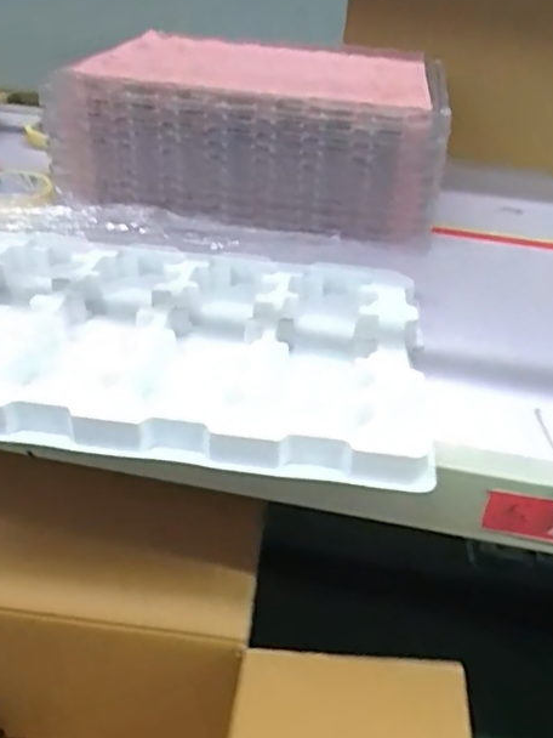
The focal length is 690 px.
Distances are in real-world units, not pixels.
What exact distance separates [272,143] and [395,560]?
539 millimetres

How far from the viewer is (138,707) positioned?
0.57 m

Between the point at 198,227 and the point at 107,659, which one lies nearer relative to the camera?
the point at 107,659

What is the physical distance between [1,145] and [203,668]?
67.1 centimetres

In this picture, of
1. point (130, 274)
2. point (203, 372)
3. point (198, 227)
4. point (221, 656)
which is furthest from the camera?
point (198, 227)

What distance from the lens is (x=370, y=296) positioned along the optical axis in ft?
1.70

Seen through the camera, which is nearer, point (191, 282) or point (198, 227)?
point (191, 282)

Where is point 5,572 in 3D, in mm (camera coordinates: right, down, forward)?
(-217, 162, 546)

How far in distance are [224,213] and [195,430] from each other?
337 millimetres

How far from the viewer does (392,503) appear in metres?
0.39

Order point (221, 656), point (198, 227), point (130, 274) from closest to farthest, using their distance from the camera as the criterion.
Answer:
point (221, 656), point (130, 274), point (198, 227)

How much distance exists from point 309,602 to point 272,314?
0.55 meters

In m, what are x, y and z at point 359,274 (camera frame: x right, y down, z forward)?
(0.067, -0.075, 0.552)

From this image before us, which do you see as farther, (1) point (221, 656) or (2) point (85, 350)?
(1) point (221, 656)

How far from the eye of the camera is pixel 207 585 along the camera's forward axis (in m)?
0.54

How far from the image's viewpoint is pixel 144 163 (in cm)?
64.2

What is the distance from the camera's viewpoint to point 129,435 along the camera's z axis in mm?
379

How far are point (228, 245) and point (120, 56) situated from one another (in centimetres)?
25.6

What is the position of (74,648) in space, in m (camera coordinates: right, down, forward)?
(-0.157, 0.217, 0.530)

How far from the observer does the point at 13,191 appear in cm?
73.3

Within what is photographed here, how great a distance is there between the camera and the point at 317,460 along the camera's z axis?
0.38m

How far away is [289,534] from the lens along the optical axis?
2.738 ft

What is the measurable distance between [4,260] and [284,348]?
10.44 inches
